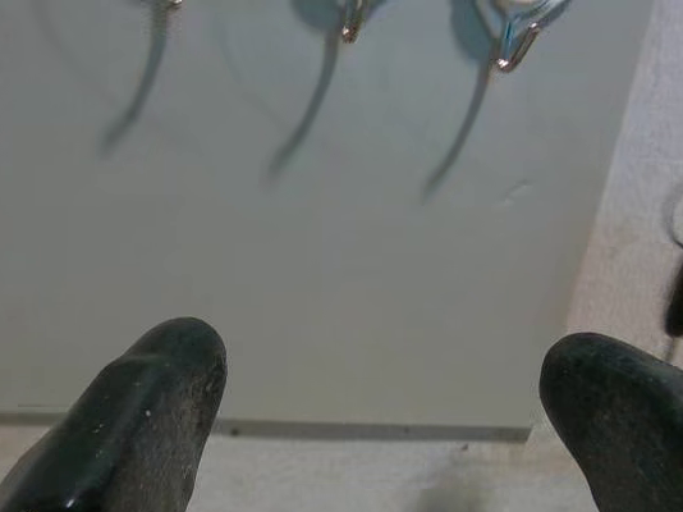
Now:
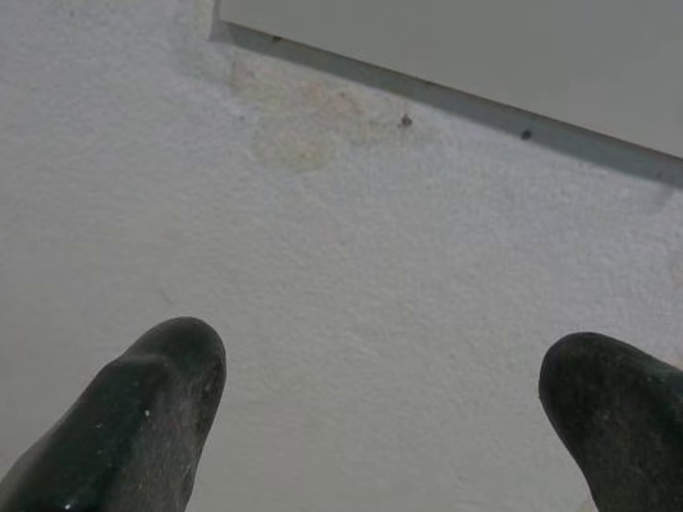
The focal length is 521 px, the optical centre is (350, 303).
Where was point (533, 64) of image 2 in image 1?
hidden
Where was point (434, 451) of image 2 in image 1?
out of view
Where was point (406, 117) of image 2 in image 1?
hidden
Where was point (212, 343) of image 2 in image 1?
on the gripper
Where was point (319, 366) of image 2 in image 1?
out of view
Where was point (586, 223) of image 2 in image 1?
[311, 490]
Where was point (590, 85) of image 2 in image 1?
[265, 389]
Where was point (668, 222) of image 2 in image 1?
[381, 471]
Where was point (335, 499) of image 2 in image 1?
out of view
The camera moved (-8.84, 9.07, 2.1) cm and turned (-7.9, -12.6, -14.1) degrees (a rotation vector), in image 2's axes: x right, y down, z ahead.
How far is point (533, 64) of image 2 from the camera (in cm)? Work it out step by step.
Match in image 1: hidden, so can't triangulate
Estimated depth ≈ 20.9 cm
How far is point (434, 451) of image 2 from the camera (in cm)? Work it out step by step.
Match in image 1: out of view, so can't triangulate
Estimated depth ≈ 30.9 cm
